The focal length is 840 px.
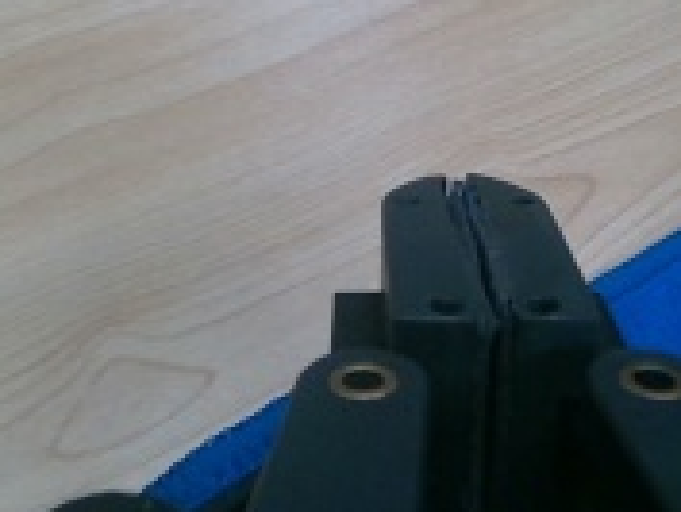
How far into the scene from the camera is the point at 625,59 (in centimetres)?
21.7

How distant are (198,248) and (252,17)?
6.8 centimetres

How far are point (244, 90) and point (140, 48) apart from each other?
0.03 meters

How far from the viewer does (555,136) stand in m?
0.20

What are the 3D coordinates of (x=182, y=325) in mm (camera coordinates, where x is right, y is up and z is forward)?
(-30, -13, 164)

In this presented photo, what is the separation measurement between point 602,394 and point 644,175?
5.50 inches

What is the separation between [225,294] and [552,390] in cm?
9.7

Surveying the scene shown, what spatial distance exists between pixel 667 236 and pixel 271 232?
3.57 inches

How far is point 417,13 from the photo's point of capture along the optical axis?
0.704 feet

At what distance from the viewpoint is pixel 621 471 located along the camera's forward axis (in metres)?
0.07

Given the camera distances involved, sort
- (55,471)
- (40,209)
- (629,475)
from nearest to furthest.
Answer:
(629,475), (55,471), (40,209)

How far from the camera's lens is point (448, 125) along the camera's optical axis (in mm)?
197

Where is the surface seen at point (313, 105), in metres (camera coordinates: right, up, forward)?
(-0.006, 0.036, 0.195)

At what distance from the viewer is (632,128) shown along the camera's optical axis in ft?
0.67

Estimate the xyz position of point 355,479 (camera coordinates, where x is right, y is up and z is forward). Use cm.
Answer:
(0.1, -1.6, 6.3)

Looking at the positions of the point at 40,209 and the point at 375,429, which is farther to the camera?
the point at 40,209

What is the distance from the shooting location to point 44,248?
0.552 ft

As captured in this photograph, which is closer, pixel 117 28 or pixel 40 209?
pixel 40 209

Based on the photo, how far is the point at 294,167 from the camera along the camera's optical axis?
18.6 cm

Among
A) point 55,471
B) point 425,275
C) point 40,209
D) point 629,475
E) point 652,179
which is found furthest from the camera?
point 652,179

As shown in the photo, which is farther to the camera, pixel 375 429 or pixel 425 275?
pixel 425 275

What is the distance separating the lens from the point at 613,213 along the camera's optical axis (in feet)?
0.63

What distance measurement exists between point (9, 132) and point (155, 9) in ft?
0.16
